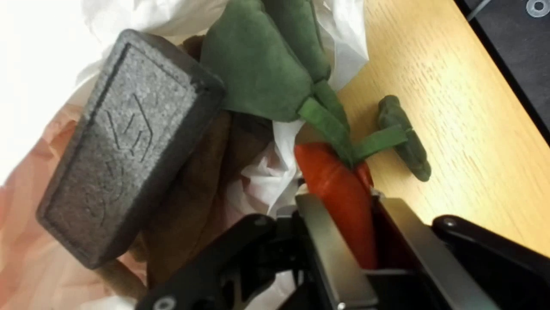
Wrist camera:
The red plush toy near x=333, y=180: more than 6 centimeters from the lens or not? Yes
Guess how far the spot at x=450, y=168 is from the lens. 23.5 centimeters
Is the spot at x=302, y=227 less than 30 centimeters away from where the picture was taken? Yes
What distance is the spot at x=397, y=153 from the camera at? 23.1 centimeters
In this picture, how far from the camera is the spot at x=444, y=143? 23.6 centimeters
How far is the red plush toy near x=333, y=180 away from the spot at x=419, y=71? 14.9 centimeters
